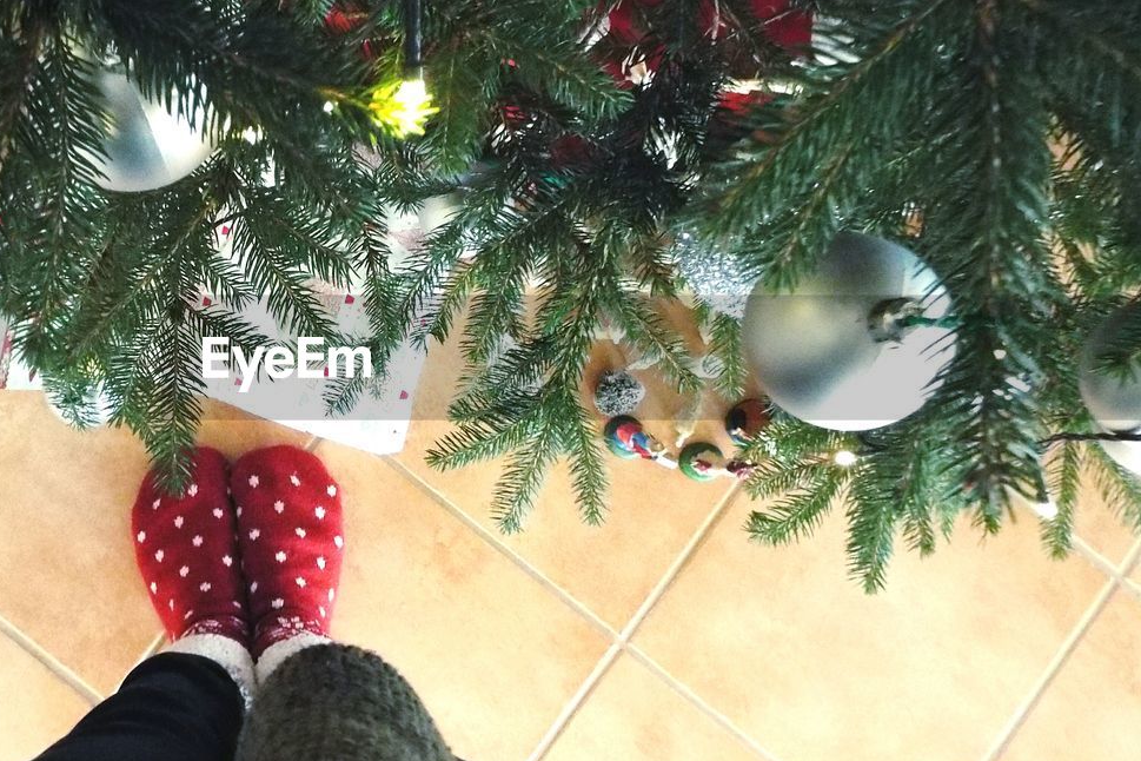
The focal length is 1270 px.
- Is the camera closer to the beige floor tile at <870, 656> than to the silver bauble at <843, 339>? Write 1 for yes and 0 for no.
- 0
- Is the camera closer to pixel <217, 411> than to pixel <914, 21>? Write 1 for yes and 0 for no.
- 0
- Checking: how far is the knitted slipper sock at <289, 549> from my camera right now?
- 115cm.
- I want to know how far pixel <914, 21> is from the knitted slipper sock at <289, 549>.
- 78cm.
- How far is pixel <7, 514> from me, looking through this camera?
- 116cm.
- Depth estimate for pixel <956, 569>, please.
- 117cm.
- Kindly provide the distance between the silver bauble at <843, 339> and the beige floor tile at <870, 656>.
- 74cm.
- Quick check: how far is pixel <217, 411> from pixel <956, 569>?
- 70cm.
